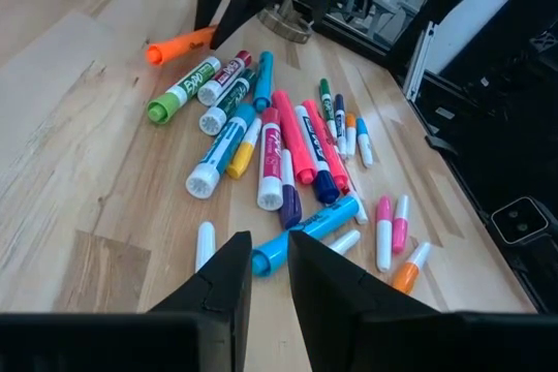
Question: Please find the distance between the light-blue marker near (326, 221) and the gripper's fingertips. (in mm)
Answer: 140 mm

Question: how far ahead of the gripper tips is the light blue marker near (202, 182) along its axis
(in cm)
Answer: 10.8 cm

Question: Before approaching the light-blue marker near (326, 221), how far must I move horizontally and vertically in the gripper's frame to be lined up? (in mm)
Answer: right 50 mm, down 48 mm

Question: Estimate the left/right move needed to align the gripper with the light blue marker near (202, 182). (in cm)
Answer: left 3.6 cm

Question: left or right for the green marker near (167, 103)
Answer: left

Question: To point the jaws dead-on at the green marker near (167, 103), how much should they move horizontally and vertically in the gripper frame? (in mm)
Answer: left 67 mm, up 29 mm

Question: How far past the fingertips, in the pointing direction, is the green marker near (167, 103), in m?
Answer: 0.164 m

